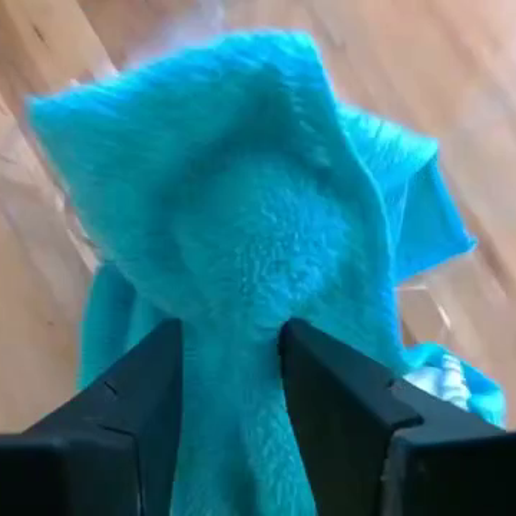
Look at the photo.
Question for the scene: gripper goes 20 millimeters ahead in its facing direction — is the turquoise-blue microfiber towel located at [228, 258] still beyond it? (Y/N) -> N
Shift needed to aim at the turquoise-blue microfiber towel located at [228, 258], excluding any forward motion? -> Before approaching the turquoise-blue microfiber towel located at [228, 258], the arm must first move 2 millimeters to the left and 17 millimeters up.
